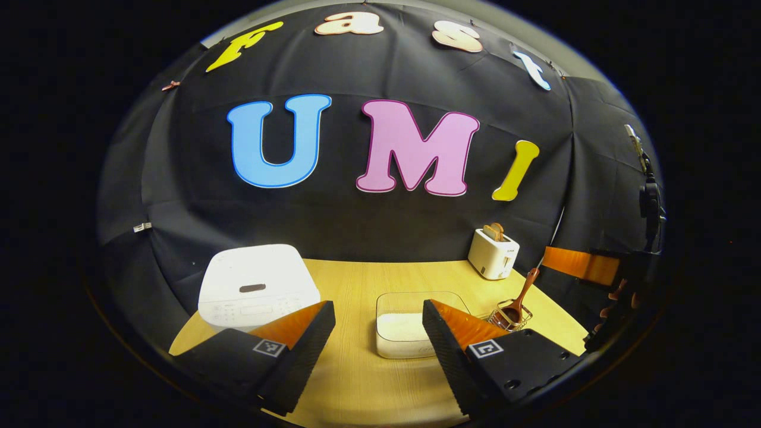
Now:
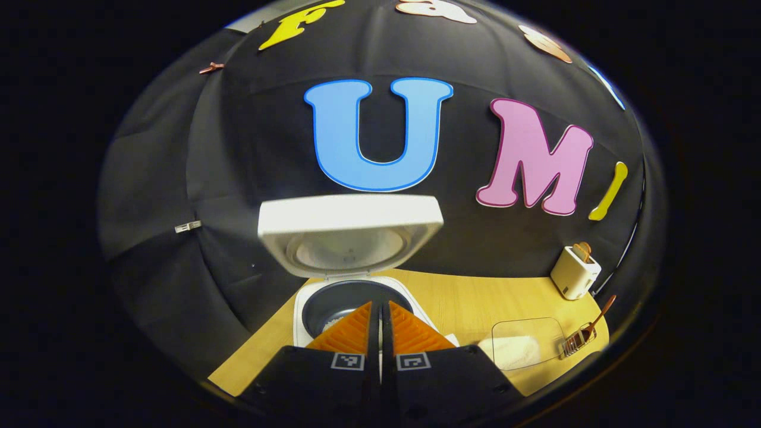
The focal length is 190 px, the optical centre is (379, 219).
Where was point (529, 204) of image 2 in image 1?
[410, 188]
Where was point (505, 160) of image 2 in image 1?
[377, 151]
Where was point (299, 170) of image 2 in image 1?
[223, 175]
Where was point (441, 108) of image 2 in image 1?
[321, 116]
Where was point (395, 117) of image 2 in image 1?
[287, 127]
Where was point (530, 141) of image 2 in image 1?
[400, 133]
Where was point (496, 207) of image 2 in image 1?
[377, 192]
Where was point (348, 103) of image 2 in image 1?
[255, 120]
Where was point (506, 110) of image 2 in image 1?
[375, 110]
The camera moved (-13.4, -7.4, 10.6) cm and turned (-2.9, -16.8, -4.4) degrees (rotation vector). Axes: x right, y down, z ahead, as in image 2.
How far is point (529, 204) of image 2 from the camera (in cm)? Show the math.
In image 1: (410, 188)
Lens distortion: too large to triangulate
Depth by eye: about 39.1 cm
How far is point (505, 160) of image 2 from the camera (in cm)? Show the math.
In image 1: (377, 151)
Lens distortion: too large to triangulate
Depth by eye: about 34.8 cm
